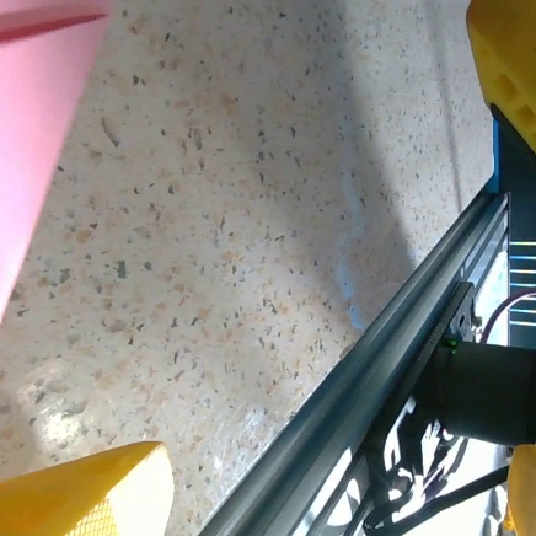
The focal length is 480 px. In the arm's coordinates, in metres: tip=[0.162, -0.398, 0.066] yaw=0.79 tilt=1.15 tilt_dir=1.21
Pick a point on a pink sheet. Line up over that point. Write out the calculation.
Pink sheet: pixel (16, 58)
Spot straight below the gripper: (145, 424)
Error right in the picture ≈ -0.029 m
Error up in the picture ≈ 0.075 m
Picture right, in the arm's axes = (cos(yaw), sin(yaw)) = (cos(0.79), sin(0.79)) = (0.704, 0.710)
Picture up, in the arm's axes = (-sin(yaw), cos(yaw)) = (-0.710, 0.704)
Move = error right × picture right + error up × picture up = -0.029 × (0.704, 0.710) + 0.075 × (-0.710, 0.704) = (-0.074, 0.032) m
Goal = tip + move = (0.162, -0.398) + (-0.074, 0.032) = (0.088, -0.366) m
Length of the move = √((-0.074)² + 0.032²) = 0.081 m
Lined up before the move (within 0.02 m)? 0.081 ≥ 0.02, so no
